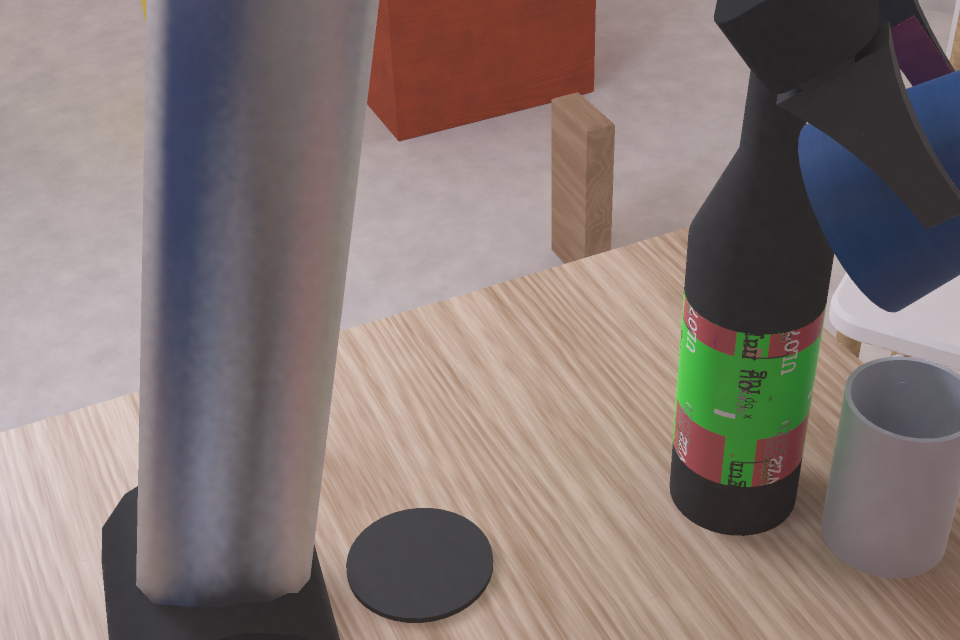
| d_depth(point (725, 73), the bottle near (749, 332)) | 220cm. |
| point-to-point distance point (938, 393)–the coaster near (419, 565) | 31cm. |
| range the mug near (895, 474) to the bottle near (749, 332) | 11cm. |
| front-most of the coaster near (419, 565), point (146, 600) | Point (146, 600). |
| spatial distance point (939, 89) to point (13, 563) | 58cm. |
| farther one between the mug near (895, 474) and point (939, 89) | The mug near (895, 474). |
